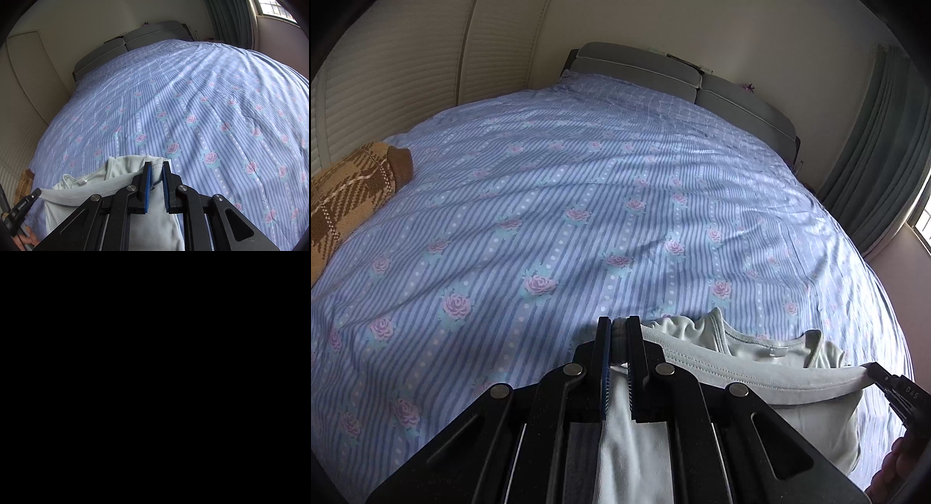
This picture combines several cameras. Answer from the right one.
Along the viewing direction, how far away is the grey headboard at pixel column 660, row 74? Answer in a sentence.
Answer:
The depth at the grey headboard at pixel column 660, row 74 is 123.1 cm.
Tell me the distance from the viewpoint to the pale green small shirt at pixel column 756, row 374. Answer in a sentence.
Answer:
The z-distance from the camera to the pale green small shirt at pixel column 756, row 374 is 13.3 cm.
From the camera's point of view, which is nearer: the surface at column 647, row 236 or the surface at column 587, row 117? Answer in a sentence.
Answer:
Between the surface at column 647, row 236 and the surface at column 587, row 117, the lens is nearest to the surface at column 647, row 236.
